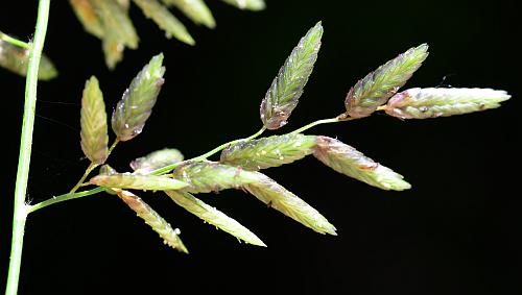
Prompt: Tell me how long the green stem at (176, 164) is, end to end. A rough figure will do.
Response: Around 2 cm.

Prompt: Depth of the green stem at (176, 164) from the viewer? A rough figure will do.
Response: Around 7 cm.

